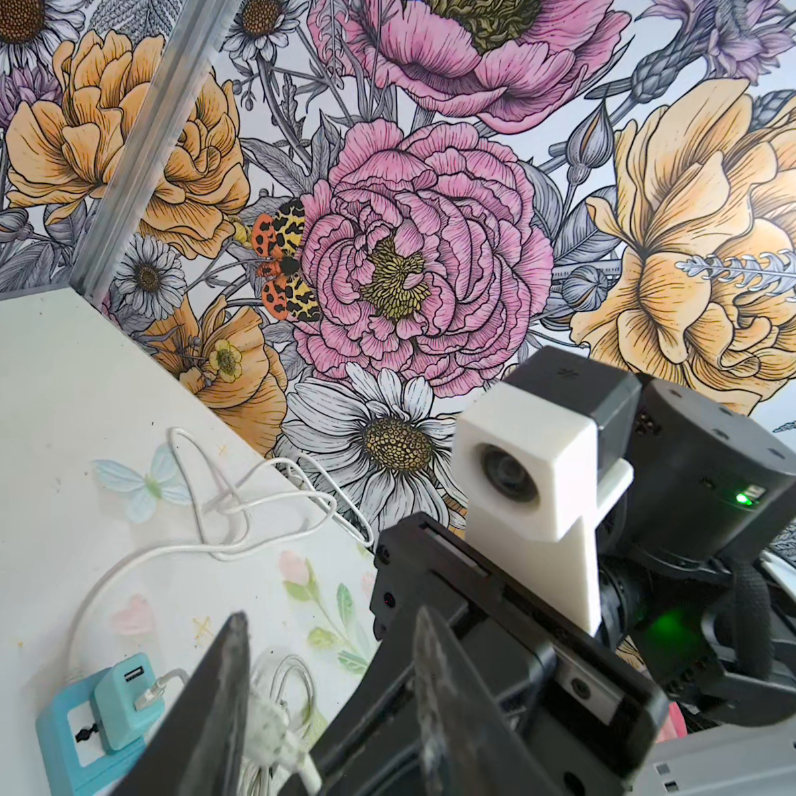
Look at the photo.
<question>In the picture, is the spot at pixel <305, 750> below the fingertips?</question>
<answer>Yes.</answer>
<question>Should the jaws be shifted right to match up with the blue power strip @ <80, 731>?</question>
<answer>No.</answer>
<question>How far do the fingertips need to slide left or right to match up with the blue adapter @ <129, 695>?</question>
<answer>13.6 cm left.</answer>
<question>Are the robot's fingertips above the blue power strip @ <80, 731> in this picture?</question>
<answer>Yes.</answer>
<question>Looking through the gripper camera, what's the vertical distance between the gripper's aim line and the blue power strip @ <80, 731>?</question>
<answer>24.2 cm down.</answer>
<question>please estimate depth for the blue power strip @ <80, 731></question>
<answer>About 29.9 cm.</answer>
